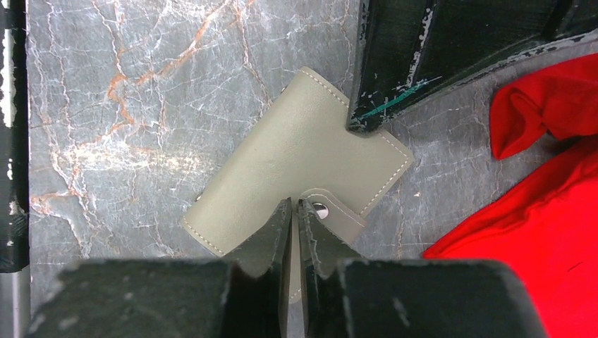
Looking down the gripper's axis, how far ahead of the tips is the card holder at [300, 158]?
2 centimeters.
